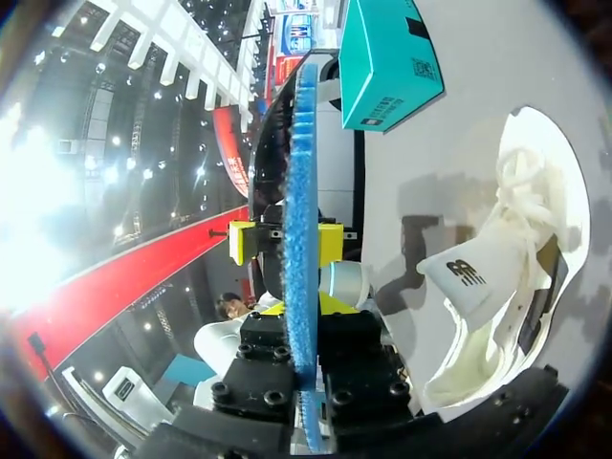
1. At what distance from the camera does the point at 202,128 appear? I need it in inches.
194.6in
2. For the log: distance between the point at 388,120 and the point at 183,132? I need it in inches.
228.4in
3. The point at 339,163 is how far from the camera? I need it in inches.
98.3in
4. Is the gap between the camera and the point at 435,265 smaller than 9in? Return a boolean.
true
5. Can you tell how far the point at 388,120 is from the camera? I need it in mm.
469mm
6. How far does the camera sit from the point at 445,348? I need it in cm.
24.5cm
